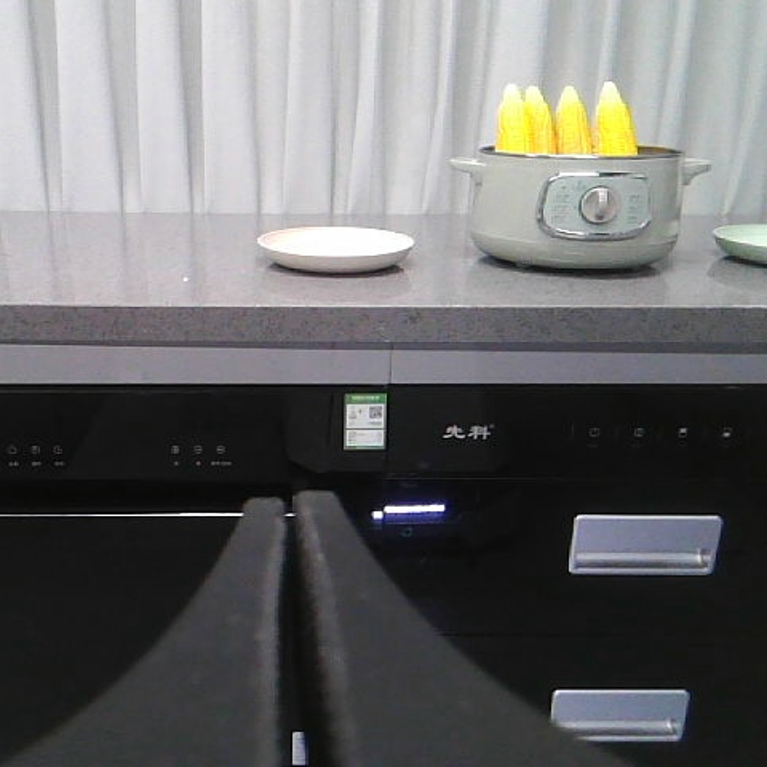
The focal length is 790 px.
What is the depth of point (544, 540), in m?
0.890
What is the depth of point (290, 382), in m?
0.831
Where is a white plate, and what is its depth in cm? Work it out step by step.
Pixel: (293, 254)
Edge pixels: (264, 250), (409, 250)
Size in the image = 409 - 264 = 145 px
True size: about 17.2 cm
Distance = focal length * true size / size in the image = 790 * 17.2 / 145 = 93.7 cm
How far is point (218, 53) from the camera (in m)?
1.312
